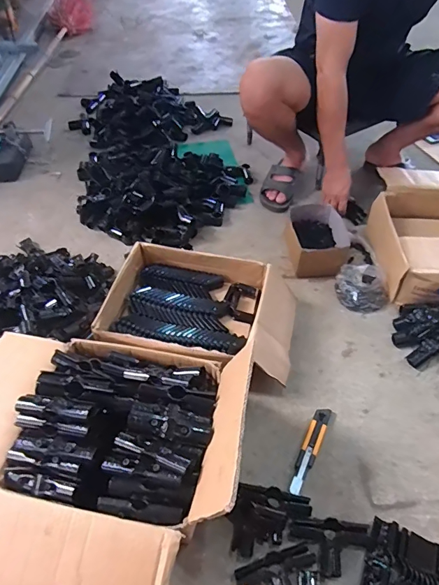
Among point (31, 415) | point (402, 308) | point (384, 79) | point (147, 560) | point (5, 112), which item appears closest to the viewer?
point (147, 560)

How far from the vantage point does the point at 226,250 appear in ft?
3.93

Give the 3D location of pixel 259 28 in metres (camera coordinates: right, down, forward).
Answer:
(0.222, -1.464, 2.317)

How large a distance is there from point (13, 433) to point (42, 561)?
0.648 ft

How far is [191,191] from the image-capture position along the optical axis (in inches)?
49.84

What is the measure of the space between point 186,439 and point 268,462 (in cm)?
22.5

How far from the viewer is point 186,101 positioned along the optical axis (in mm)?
1740

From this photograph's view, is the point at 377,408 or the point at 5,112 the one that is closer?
the point at 377,408

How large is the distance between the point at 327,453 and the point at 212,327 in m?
0.35

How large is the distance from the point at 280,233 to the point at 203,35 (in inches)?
66.89

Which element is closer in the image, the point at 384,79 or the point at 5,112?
the point at 384,79

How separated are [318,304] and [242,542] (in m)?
0.57

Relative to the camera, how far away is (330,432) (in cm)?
85.1

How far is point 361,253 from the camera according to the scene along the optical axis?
3.842 ft

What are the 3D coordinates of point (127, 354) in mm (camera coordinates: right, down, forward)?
(-180, 121, 822)

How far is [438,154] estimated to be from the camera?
154.7cm

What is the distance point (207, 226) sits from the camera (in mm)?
1239

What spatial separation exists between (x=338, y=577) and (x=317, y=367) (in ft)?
1.29

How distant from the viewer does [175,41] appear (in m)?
2.26

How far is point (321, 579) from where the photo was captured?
675 millimetres

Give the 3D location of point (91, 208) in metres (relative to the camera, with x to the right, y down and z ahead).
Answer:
(-0.384, -0.254, 1.262)

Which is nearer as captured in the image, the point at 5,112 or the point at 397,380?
the point at 397,380

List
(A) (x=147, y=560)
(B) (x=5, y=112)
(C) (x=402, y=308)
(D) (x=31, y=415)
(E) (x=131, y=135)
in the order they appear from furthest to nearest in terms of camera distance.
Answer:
(B) (x=5, y=112)
(E) (x=131, y=135)
(C) (x=402, y=308)
(D) (x=31, y=415)
(A) (x=147, y=560)
